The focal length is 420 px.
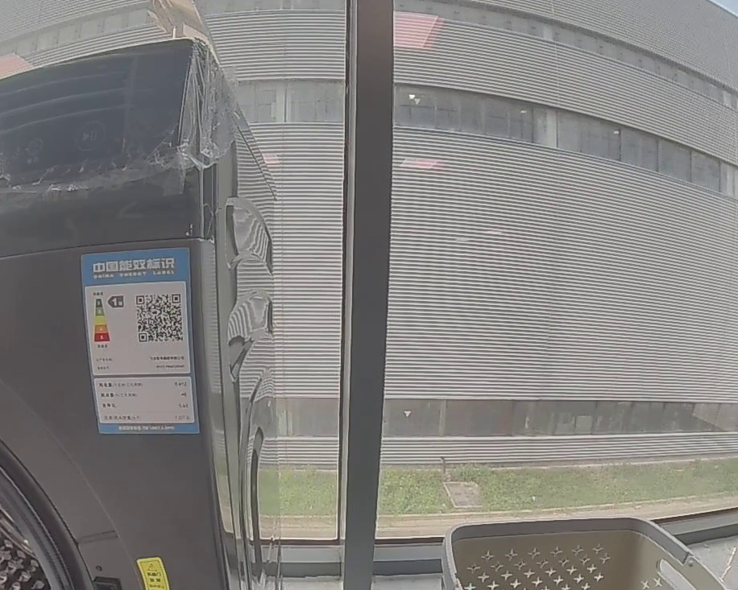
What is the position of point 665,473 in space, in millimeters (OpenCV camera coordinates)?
(919, 482, 1051)

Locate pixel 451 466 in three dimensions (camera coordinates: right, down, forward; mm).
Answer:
(211, 414, 968)

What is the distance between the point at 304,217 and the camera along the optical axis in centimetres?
87.1

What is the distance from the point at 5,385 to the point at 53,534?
0.402 feet

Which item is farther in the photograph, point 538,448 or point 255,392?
point 538,448

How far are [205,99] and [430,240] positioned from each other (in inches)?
28.86

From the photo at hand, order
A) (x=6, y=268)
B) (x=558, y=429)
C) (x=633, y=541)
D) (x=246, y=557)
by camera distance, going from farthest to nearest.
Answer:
1. (x=558, y=429)
2. (x=633, y=541)
3. (x=246, y=557)
4. (x=6, y=268)

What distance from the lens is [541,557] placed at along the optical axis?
56.4 centimetres

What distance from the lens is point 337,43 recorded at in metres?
0.866

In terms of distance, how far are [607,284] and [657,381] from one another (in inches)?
12.81

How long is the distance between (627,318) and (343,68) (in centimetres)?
87.8

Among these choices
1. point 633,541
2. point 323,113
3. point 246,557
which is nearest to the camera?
point 246,557

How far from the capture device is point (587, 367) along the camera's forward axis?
99.4 centimetres

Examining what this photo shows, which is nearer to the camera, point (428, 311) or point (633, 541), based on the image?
point (633, 541)

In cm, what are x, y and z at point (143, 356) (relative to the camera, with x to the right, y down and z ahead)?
(-13.3, 3.1, 22.5)

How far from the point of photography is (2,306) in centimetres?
21.2

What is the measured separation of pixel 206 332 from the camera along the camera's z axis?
0.236 meters

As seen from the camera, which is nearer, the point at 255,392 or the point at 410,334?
the point at 255,392

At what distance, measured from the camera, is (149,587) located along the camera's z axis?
22.7cm

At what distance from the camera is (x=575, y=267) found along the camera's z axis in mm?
974

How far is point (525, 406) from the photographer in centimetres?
98.2

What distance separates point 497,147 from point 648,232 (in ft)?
1.471

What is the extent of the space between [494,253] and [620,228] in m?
0.351
